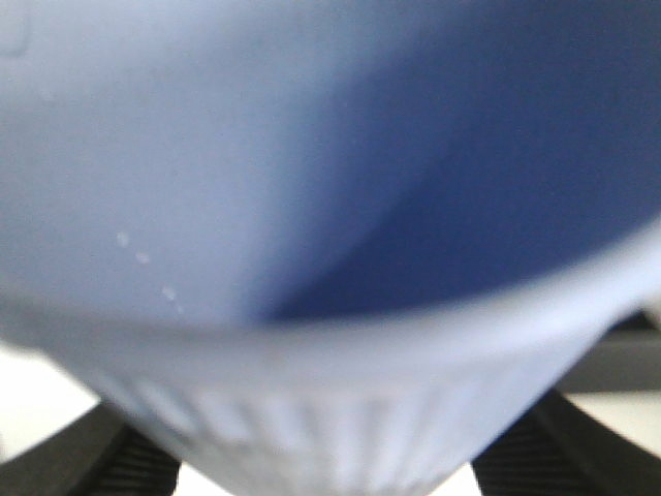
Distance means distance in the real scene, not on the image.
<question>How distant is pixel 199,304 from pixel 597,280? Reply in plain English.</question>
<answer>Straight line: 7.9 cm.</answer>
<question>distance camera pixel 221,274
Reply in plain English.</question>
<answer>Approximately 9.2 cm.</answer>
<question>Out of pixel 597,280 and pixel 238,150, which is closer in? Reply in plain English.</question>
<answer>It looks like pixel 238,150 is nearer.</answer>
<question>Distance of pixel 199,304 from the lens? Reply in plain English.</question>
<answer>I'd say 8.9 cm.</answer>
